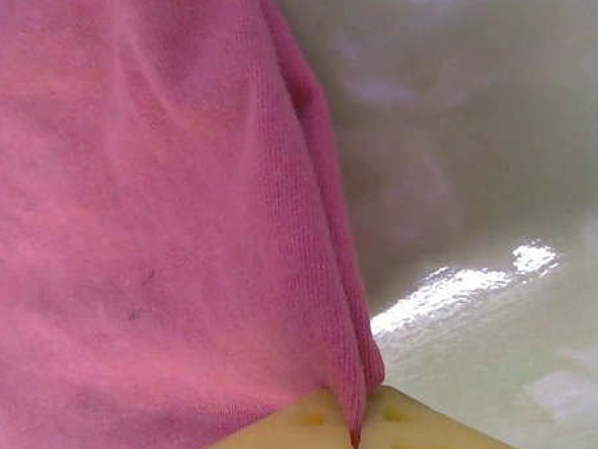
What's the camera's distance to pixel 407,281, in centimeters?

It's roughly 12.3 cm from the lens.

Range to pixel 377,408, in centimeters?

I'd estimate 8.2 cm.

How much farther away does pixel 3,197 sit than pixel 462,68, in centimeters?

That's about 4.6 cm.

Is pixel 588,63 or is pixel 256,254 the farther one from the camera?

Pixel 256,254 sits farther back.

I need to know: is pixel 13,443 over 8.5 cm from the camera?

yes

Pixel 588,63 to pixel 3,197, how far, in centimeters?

14.7 cm

